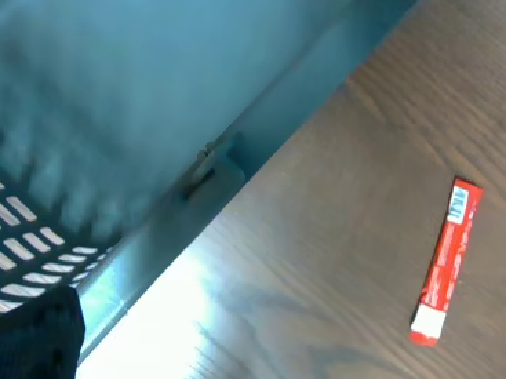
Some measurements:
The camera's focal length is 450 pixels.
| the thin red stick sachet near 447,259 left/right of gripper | Right |
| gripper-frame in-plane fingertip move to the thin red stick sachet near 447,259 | Right 146mm, then down 209mm |
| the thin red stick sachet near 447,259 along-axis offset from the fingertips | 269mm |
